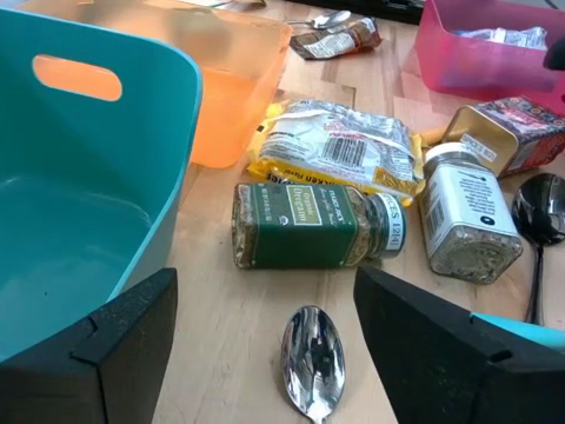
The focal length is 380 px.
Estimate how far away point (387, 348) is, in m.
0.088
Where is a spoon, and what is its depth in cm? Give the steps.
Pixel: (313, 348)
Opposite edges: (283, 365), (344, 365)
Apparent span = 344 − 283 = 61 px
Physical span ≈ 3.2 cm
Distance = focal length × physical span ÷ apparent span = 380 × 3.2 ÷ 61 = 19.9 cm
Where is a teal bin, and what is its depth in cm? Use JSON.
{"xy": [20, 172], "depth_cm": 28.3}
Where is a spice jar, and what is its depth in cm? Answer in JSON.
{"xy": [472, 240], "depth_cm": 23.9}
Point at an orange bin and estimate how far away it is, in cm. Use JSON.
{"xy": [234, 41], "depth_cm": 42.1}
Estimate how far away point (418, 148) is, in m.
0.313
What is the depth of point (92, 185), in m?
0.283
